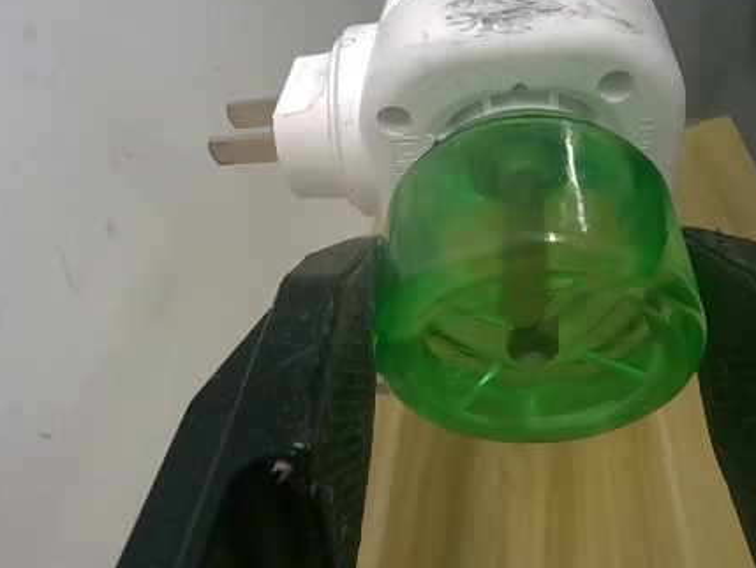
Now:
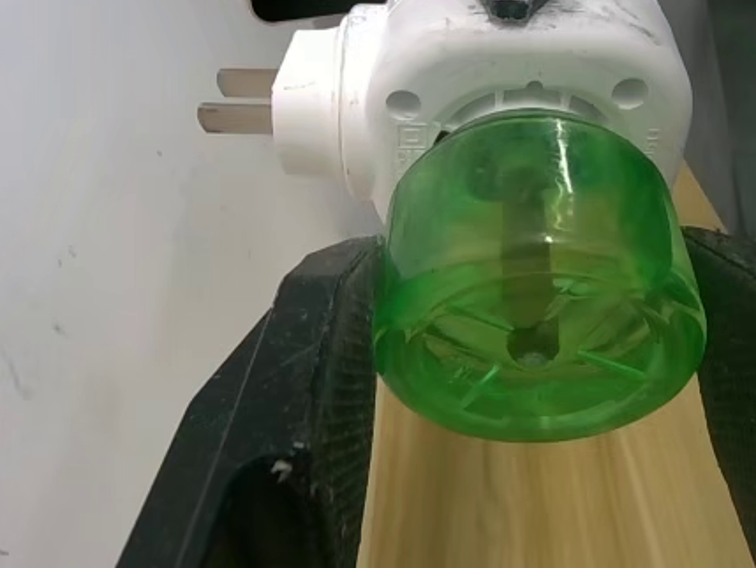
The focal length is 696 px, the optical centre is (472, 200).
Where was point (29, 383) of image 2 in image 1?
[78, 280]
